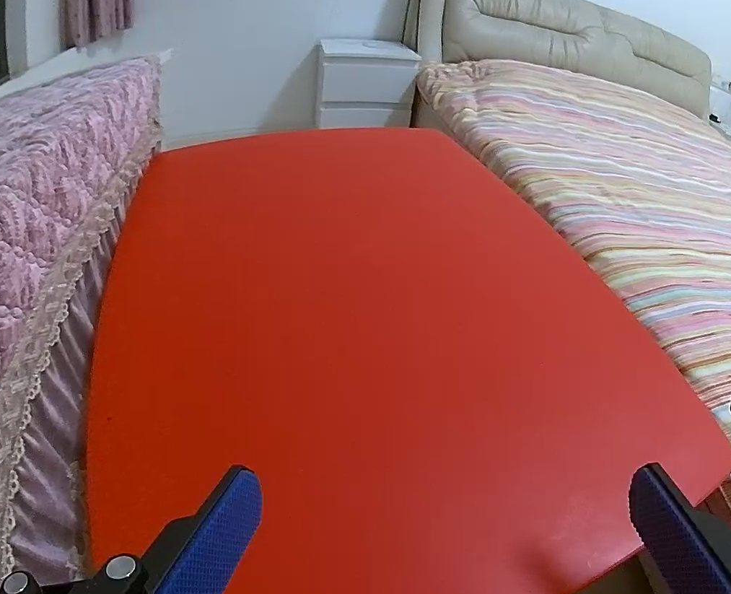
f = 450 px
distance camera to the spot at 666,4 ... 1560 mm
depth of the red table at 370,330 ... 384 mm
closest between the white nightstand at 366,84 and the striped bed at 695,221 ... The striped bed
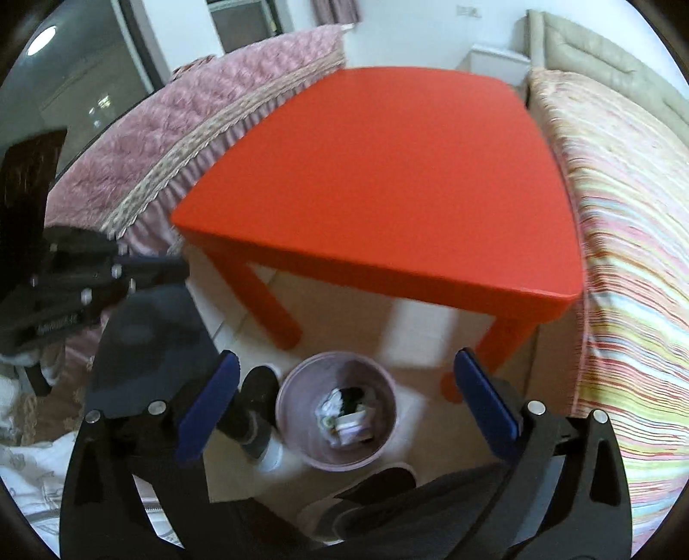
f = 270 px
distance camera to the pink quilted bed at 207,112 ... 381 mm
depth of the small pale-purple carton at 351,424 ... 511 mm
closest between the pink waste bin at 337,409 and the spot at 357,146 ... The spot at 357,146
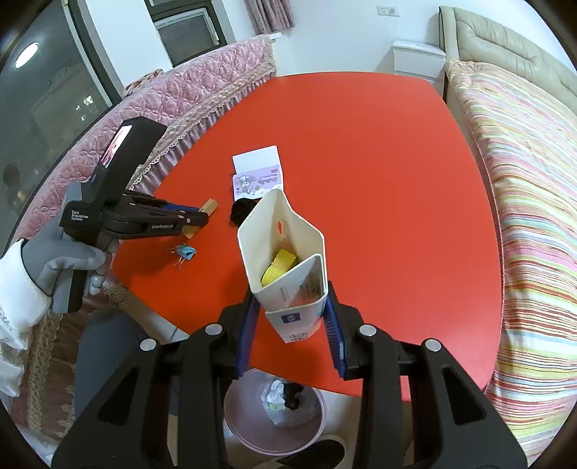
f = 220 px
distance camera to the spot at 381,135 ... 306 mm
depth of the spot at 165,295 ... 228 mm
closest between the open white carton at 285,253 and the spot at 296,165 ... The open white carton at 285,253
